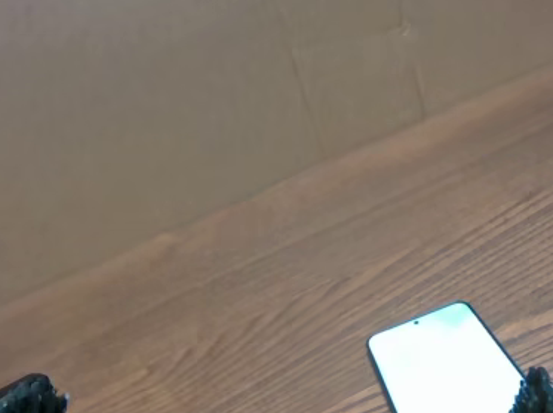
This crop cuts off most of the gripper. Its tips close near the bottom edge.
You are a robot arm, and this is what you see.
How far to the left or right of where the gripper is pointing is the smartphone?
Right by 9.6 cm.
For this image, determine the depth of the smartphone.
Roughly 29.5 cm.
